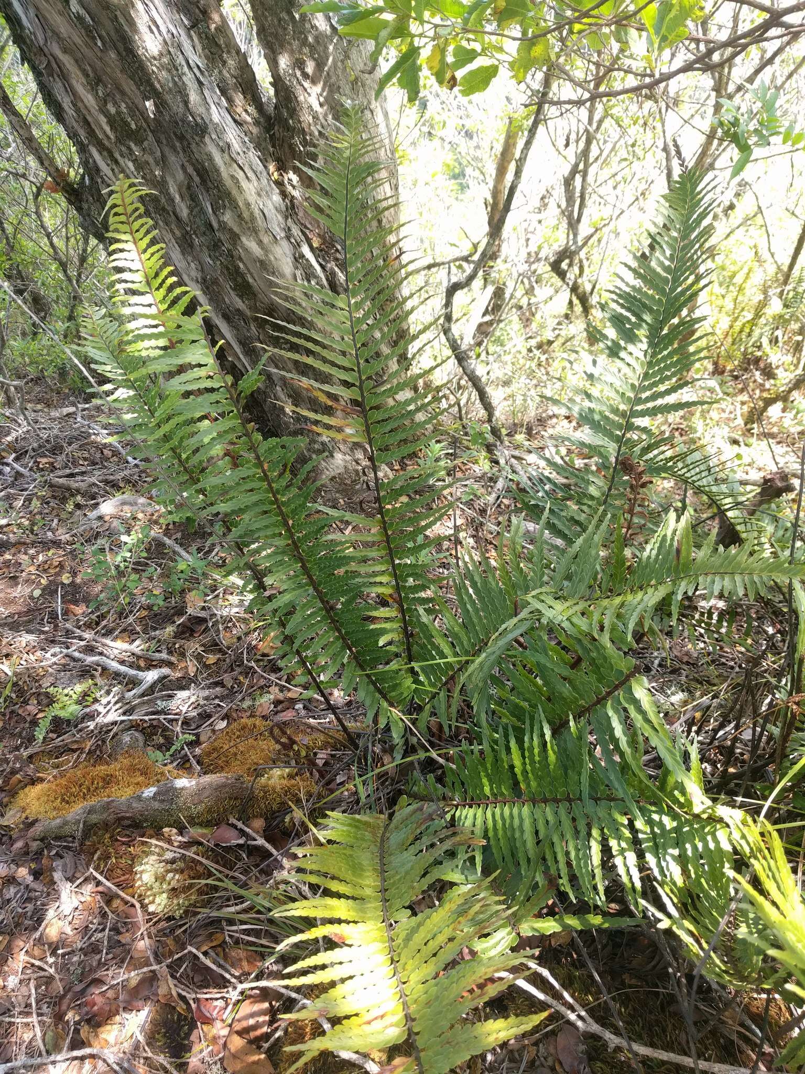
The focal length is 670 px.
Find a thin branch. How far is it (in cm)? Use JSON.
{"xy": [478, 267], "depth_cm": 136.9}
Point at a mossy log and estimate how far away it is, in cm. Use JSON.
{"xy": [158, 808], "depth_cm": 83.3}
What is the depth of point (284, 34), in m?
1.075
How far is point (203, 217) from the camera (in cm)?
100.2
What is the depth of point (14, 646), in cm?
110.3
